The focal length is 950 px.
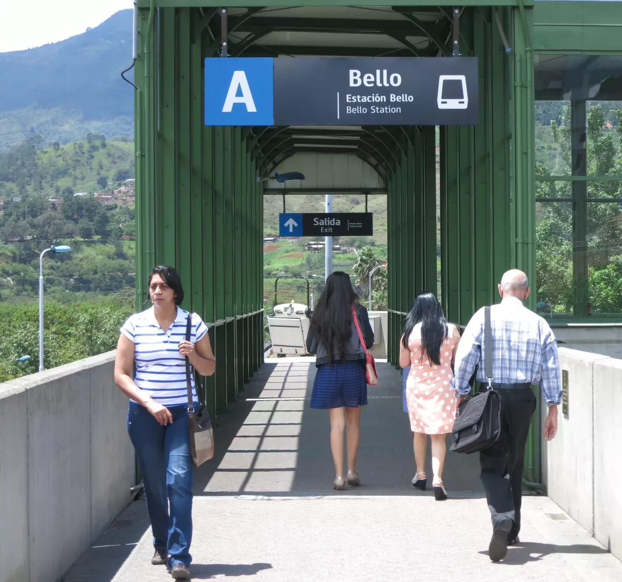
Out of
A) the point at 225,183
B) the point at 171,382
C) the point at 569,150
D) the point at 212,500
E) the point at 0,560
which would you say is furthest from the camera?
the point at 225,183

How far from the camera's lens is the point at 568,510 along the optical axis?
6528 millimetres

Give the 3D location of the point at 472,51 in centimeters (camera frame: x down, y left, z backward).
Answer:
(-271, -182, -1077)

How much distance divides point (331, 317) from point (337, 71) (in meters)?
2.02

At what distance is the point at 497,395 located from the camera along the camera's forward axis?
5410 mm

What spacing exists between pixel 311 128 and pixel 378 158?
350 cm

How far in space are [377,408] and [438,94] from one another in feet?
23.3

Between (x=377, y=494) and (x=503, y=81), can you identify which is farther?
(x=503, y=81)

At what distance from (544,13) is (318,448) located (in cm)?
549

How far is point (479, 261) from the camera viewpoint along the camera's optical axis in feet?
37.0

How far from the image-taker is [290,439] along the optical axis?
10.9 meters

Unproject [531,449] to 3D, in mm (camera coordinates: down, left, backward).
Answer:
(1250, -1733, -7509)

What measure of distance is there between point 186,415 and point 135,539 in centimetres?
136

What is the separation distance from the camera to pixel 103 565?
5.41 metres

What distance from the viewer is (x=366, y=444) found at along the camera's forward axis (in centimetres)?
1039

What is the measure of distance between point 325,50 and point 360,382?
7769 millimetres

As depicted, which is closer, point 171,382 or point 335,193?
point 171,382

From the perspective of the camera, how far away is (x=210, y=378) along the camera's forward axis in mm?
12298

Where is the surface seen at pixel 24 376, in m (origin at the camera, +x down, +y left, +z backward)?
(0.46, 1.53, -5.11)

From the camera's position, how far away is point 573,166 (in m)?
11.2

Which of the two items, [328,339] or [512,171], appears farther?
[512,171]

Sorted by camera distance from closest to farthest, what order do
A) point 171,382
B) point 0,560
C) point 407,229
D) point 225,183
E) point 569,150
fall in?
point 0,560 → point 171,382 → point 569,150 → point 225,183 → point 407,229

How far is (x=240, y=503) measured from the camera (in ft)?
23.4
